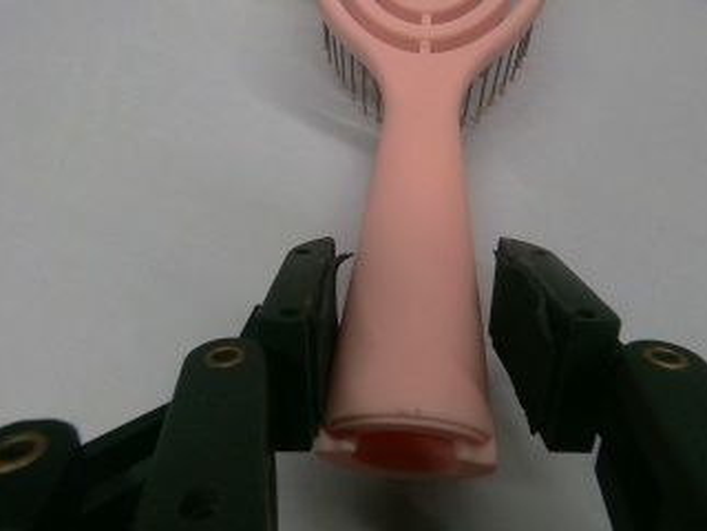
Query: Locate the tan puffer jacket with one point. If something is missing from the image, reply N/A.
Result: N/A
